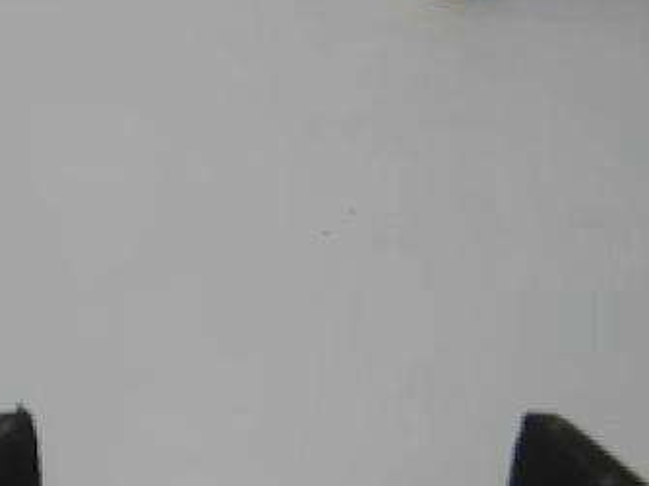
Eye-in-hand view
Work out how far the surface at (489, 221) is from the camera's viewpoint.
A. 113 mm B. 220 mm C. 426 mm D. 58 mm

C

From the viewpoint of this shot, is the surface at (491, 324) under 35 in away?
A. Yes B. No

A

